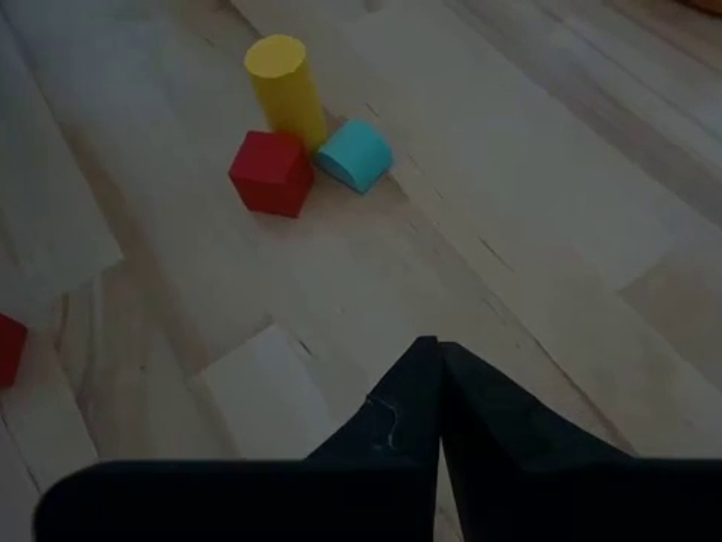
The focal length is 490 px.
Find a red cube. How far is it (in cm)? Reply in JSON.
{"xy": [273, 173], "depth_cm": 23.7}
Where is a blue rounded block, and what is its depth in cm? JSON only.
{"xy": [352, 157], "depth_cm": 25.6}
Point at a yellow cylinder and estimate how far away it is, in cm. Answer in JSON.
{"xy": [276, 60], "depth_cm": 22.9}
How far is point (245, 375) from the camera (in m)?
0.225
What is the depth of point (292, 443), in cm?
21.0
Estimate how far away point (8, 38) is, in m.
0.342
